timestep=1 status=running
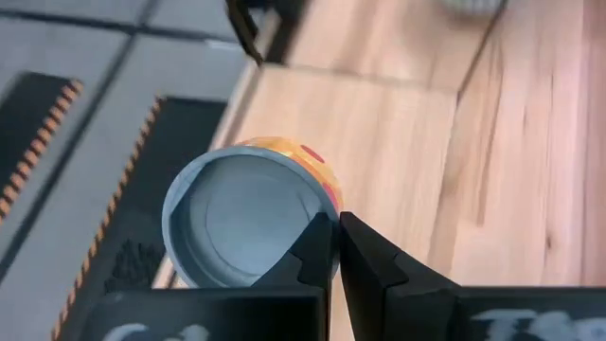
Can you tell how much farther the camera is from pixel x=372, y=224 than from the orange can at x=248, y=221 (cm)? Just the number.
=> 12.6
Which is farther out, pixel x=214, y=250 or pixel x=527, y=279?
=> pixel x=527, y=279
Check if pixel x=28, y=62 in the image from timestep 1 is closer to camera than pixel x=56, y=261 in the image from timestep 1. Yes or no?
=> No
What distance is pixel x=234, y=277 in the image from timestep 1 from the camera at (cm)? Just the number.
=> 12.3
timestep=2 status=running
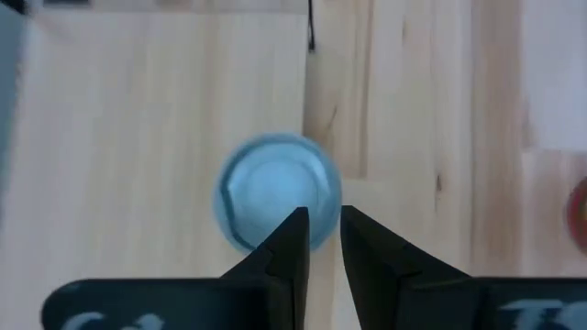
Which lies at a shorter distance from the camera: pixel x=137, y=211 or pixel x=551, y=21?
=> pixel x=137, y=211
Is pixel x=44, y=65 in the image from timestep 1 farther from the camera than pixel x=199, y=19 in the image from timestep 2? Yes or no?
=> Yes
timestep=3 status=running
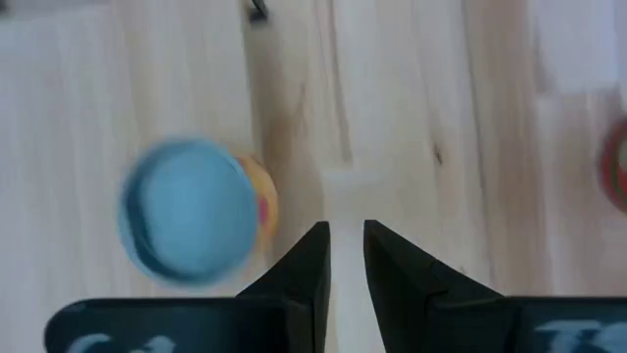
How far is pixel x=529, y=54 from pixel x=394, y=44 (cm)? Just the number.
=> 7.7
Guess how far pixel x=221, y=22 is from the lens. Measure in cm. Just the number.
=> 16.1
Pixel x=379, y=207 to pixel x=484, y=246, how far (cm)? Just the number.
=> 6.6
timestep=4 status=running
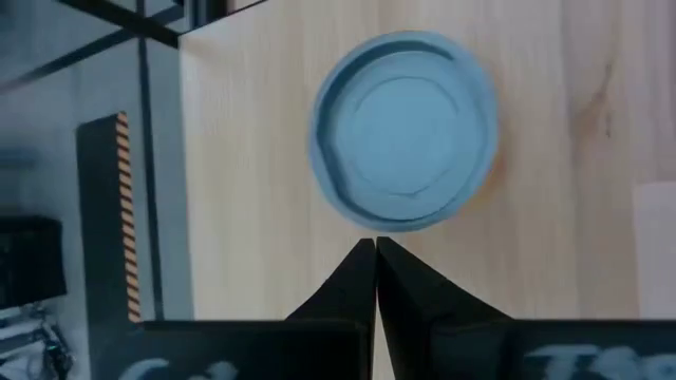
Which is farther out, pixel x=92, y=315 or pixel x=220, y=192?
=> pixel x=92, y=315
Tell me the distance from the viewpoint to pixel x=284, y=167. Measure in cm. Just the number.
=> 17.1
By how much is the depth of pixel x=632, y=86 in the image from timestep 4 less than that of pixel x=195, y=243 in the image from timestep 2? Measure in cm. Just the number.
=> 3.8
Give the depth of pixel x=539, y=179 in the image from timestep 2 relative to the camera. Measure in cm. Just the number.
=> 20.6
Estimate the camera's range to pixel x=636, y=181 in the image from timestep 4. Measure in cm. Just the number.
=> 14.0
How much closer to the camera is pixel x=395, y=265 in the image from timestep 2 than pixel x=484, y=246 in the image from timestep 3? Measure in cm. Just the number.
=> 12.5
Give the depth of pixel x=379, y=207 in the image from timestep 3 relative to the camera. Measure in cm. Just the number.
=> 19.7
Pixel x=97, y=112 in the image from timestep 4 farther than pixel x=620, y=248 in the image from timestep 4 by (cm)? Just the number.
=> 165.7
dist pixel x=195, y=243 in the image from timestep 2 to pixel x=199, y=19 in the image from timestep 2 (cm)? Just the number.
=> 14.2
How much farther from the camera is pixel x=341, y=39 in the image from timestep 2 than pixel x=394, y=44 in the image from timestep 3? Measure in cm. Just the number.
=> 3.5
